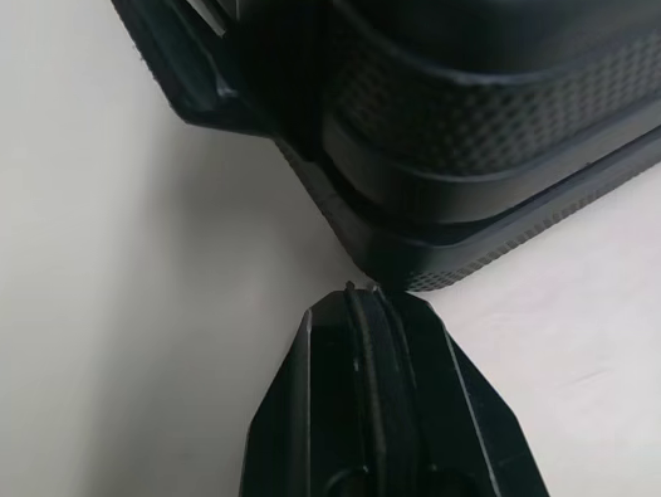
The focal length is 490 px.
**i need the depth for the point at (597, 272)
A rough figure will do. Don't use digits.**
Ninety-seven millimetres

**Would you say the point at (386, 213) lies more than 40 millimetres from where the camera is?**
Yes

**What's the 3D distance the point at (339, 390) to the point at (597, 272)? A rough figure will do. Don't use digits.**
Sixty-four millimetres

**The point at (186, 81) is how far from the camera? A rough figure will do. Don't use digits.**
Sixty-six millimetres

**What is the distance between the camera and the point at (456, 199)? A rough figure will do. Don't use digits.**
Sixty-five millimetres

